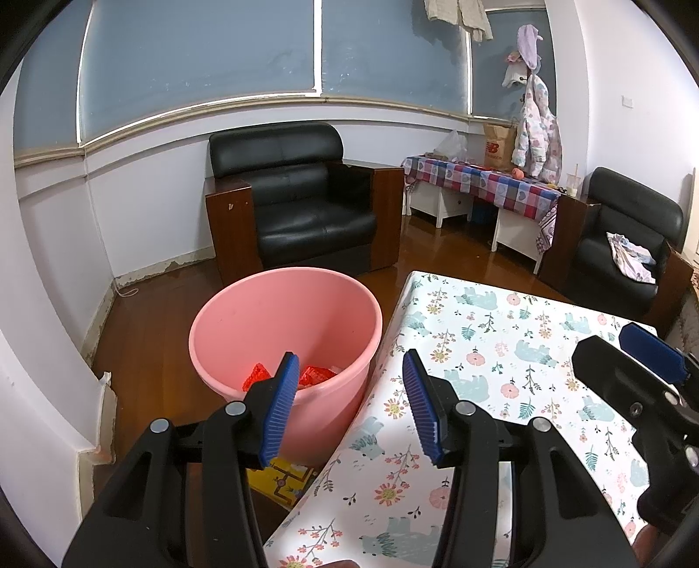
Depth reading at the table @ (516, 350), in m? Return JSON.
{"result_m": 0.29}
I'm trying to tell which is farther from the camera, the pink bin @ (283, 323) or pixel (147, 169). Return JSON.
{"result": "pixel (147, 169)"}
Which is nearer in depth, pixel (363, 186) or pixel (321, 115)? Return JSON.
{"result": "pixel (363, 186)"}
Which one's further back, pixel (368, 425) or pixel (318, 106)? Return JSON.
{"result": "pixel (318, 106)"}
Determine whether pixel (171, 177) or pixel (497, 97) is closer to the camera. Return JSON.
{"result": "pixel (171, 177)"}
distance from pixel (321, 115) to the table @ (516, 350), in m? Return JSON.
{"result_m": 1.74}
What distance is there between the pink bin @ (283, 323) and pixel (171, 177), in m? Return JSON.
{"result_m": 1.45}
